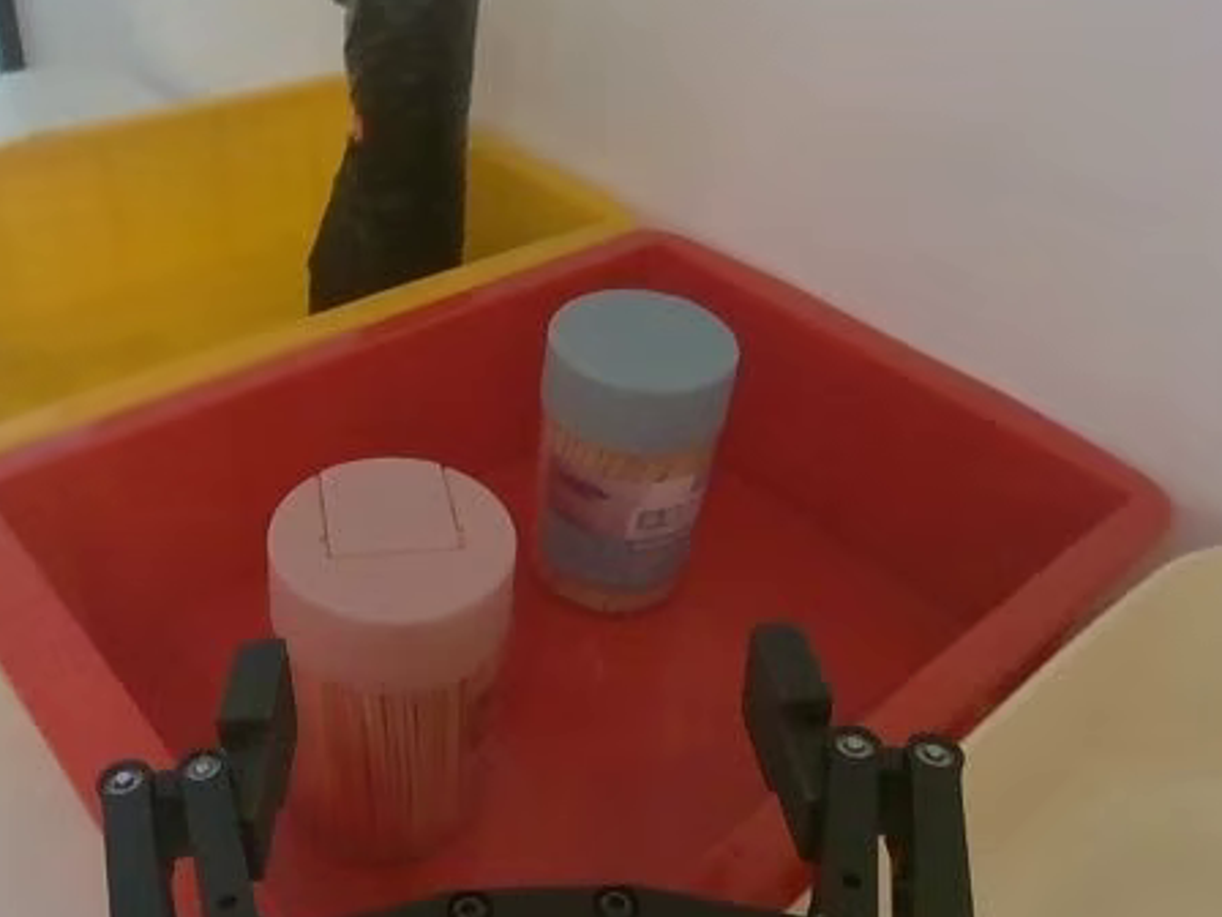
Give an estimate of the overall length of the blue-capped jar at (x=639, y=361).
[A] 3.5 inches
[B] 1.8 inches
[A] 3.5 inches

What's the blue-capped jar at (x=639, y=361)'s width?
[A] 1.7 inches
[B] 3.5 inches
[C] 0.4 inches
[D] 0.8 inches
[A] 1.7 inches

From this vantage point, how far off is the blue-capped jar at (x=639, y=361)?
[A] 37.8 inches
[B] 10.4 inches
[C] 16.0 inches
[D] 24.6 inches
[B] 10.4 inches

